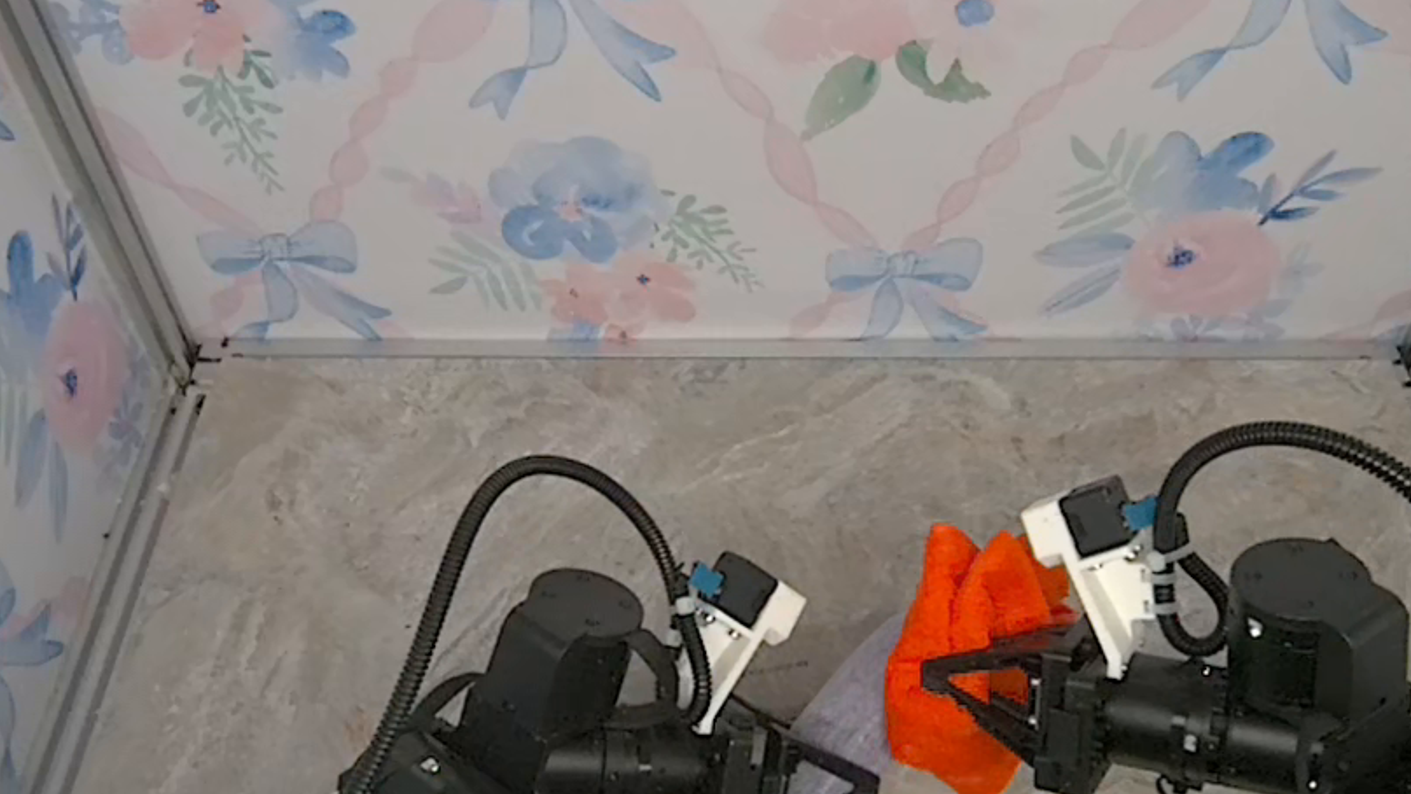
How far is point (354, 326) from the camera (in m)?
1.250
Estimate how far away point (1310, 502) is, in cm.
112.9
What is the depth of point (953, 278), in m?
1.218
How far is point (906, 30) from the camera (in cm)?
103.1
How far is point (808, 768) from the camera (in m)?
0.758
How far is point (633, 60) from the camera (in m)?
1.047
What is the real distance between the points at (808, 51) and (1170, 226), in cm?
37.6
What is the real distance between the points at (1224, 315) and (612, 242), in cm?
58.8
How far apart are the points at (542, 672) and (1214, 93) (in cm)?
78.3
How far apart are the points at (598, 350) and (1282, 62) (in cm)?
64.2
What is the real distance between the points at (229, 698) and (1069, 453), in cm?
72.7
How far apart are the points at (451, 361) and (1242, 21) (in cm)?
73.3
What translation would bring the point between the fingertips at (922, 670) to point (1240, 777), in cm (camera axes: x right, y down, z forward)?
13.5, 3.7, -8.9
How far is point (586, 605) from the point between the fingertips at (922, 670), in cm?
19.2
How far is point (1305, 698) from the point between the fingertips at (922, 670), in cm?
19.8
